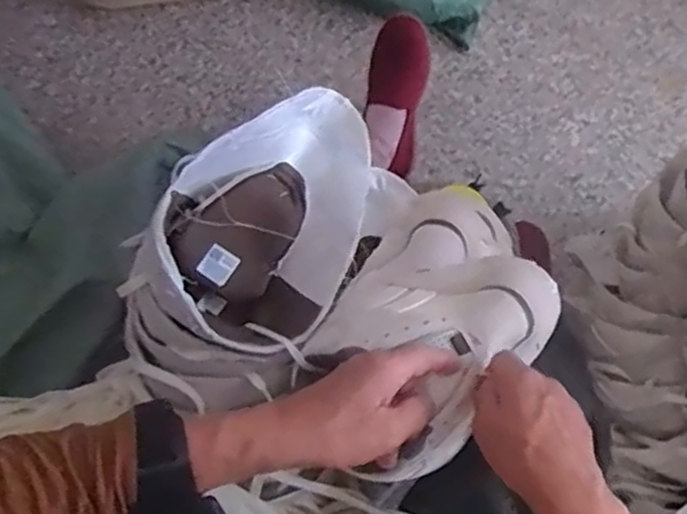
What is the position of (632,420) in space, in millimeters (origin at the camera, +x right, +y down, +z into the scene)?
(290, 165, 709)

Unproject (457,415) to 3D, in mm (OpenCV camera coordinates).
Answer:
(83, 115, 511)

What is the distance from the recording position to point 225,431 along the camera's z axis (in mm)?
426

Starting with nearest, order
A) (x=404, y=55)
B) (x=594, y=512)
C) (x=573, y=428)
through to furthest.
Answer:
1. (x=594, y=512)
2. (x=573, y=428)
3. (x=404, y=55)

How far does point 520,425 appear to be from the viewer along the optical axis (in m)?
0.45

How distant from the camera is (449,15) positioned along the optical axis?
3.723ft

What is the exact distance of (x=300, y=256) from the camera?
56.9 centimetres

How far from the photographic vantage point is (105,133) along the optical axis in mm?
1113

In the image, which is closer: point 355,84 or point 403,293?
point 403,293

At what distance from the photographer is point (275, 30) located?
1.18 m

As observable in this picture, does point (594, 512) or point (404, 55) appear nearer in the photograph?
point (594, 512)

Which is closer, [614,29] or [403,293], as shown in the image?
[403,293]

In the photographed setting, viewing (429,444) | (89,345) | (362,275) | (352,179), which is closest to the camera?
(429,444)

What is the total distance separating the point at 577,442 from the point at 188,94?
88.7 cm

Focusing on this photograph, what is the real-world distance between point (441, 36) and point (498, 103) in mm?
143

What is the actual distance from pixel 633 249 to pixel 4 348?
689 millimetres

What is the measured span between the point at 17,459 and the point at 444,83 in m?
0.90

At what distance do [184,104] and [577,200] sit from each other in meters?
0.64

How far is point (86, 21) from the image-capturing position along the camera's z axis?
1148 mm

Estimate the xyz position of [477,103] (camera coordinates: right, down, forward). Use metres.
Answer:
(0.213, -0.245, 1.125)

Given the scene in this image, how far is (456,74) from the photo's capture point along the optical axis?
3.729ft

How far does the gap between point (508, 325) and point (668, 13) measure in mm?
904

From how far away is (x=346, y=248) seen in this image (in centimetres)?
56.0
